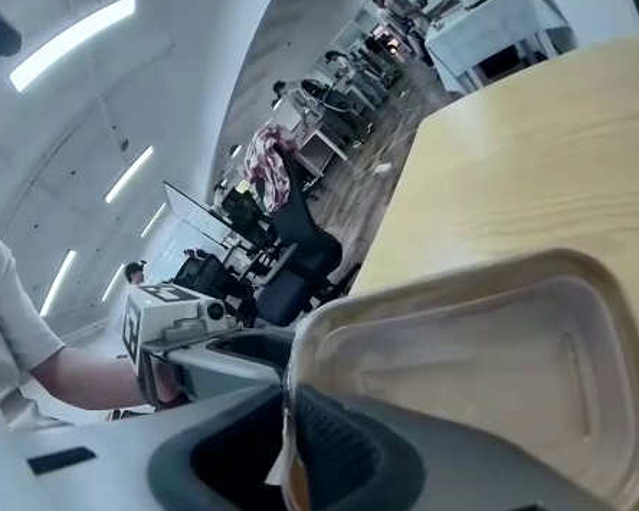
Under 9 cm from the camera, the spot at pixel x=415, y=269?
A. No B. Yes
A.
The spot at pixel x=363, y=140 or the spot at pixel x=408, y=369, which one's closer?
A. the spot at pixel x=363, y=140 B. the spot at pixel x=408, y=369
B.
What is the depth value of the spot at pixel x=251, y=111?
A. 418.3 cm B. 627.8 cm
A.
